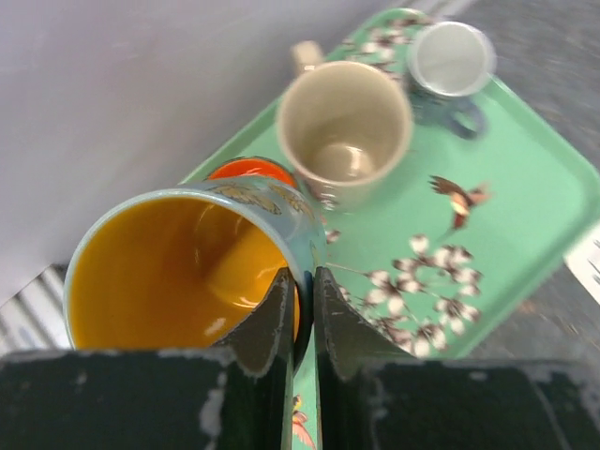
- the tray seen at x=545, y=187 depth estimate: 39.9 cm
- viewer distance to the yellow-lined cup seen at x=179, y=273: 18.0 cm
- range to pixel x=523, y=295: 38.4 cm
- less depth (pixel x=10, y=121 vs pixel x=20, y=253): pixel x=10, y=121
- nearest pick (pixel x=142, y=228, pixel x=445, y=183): pixel x=142, y=228
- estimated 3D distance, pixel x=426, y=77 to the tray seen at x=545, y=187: 17.4 cm
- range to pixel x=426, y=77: 34.1 cm
